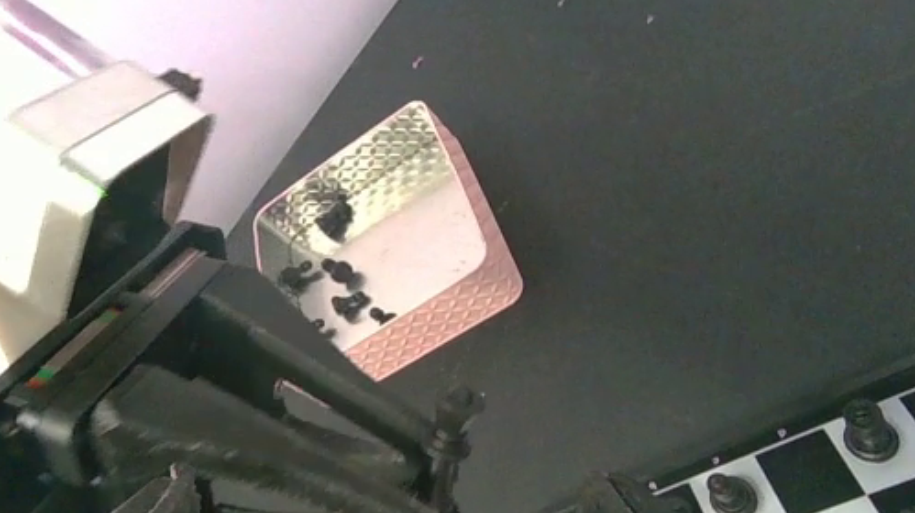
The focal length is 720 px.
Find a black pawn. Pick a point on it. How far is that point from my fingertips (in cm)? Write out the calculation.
Where the fingertips would meet: pixel (389, 511), depth ≈ 9.6 cm
Black pawn: pixel (871, 438), depth ≈ 29.3 cm
Forward = object depth − fingertip depth = 29.3 − 9.6 = 19.7 cm
Right of the fingertips ≈ 20.5 cm
Down from the fingertips ≈ 4.0 cm
Straight-line distance = √(forward² + right² + down²) = √(19.7² + 20.5² + 4.0²) = 28.7 cm
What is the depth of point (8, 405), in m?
0.157
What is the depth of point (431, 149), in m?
0.569
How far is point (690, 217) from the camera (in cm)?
41.8
